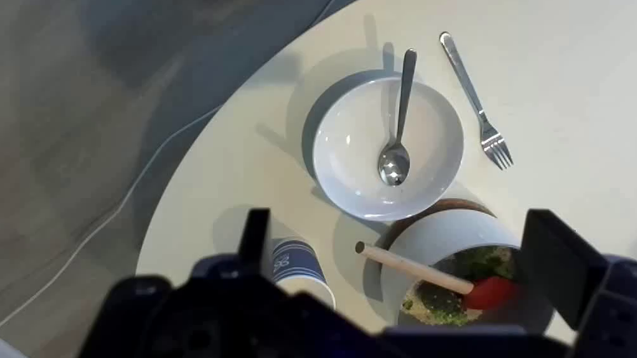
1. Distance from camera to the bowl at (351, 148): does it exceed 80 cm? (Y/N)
N
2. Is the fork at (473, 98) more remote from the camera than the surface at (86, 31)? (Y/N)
N
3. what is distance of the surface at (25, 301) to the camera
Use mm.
Around 1469 mm
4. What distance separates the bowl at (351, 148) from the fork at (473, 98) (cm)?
Around 16.3 cm
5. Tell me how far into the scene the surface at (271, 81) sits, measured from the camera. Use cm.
Around 54.5 cm
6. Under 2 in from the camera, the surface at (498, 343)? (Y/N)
N
